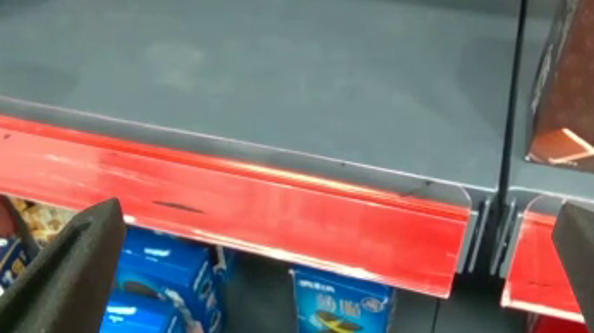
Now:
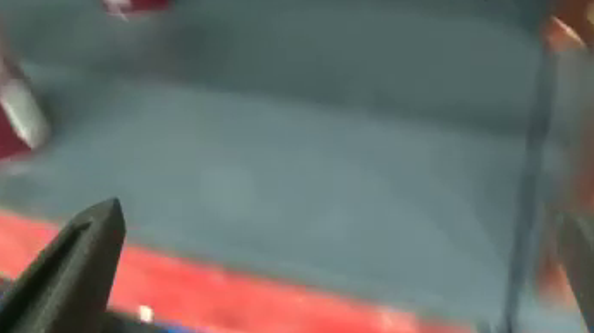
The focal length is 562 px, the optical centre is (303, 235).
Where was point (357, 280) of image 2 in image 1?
[329, 152]
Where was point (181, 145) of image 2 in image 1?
[123, 26]
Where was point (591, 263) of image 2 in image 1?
on the gripper
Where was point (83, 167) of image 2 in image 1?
[6, 48]
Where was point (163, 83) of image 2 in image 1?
out of view
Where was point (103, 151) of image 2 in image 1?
[31, 33]
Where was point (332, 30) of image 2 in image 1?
out of view
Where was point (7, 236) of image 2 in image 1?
out of view
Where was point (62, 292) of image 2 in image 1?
on the gripper
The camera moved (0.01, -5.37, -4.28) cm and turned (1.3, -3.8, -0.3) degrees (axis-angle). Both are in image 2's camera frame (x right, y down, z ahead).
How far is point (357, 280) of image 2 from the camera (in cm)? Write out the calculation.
Same point in image 1: (329, 152)
Lens distortion: small
Corrected for the turn = (329, 152) rotated by (-1.3, 3.8, 0.3) degrees = (367, 165)
Parallax in y = 165 − 280 = -115 px
Pixels from centre = 165 − 235 = -70 px
Depth = (focal length × move down − pixels from centre × move ahead) / parallax = (562 × (-5.37) − (-70) × (-4.28)) / (-115) = (-3017.94 − 299.6) / (-115) = -3317.54 / (-115) = 28.8 cm
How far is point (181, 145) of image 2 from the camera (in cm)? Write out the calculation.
Same point in image 1: (123, 26)
Lens distortion: small
Corrected for the turn = (123, 26) rotated by (-1.3, 3.8, 0.3) degrees = (166, 43)
Parallax in y = 43 − 145 = -102 px
Pixels from centre = 43 − 235 = -192 px
Depth = (focal length × move down − pixels from centre × move ahead) / parallax = (562 × (-5.37) − (-192) × (-4.28)) / (-102) = (-3017.94 − 821.76) / (-102) = -3839.7 / (-102) = 37.6 cm
